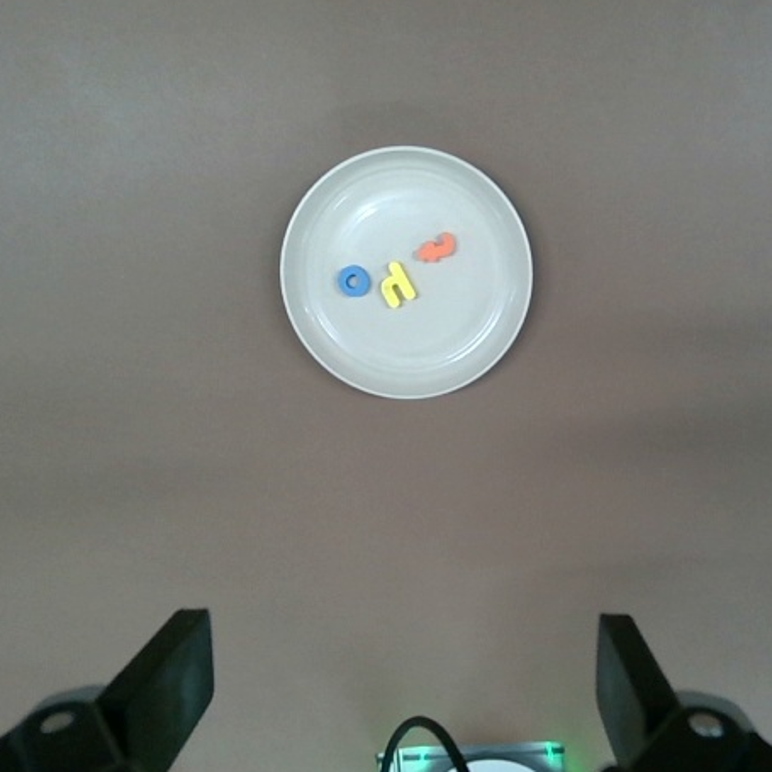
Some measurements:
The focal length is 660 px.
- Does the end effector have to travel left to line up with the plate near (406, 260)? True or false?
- True.
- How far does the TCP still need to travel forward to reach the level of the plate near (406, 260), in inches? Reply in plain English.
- Moving straight along its axis, the tool tip reaches the level of the plate near (406, 260) after 15.3 inches.
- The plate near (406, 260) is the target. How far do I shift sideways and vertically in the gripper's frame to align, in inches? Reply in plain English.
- To center the plate near (406, 260) on the tool axis, the gripper moves 1.0 inches to the left and 4.8 inches up.
